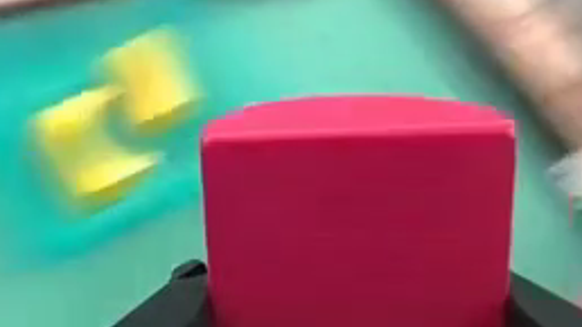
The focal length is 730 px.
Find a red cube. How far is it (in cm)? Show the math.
Location: (355, 222)
Opposite edges: (206, 227), (510, 213)
Size in the image = sqrt((510 - 206)^2 + (227 - 213)^2) = 304 px
True size: about 3.8 cm
Distance = focal length * true size / size in the image = 730 * 3.8 / 304 = 9.1 cm
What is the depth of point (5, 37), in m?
0.454
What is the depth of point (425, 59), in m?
0.702
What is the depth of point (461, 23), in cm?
76.5
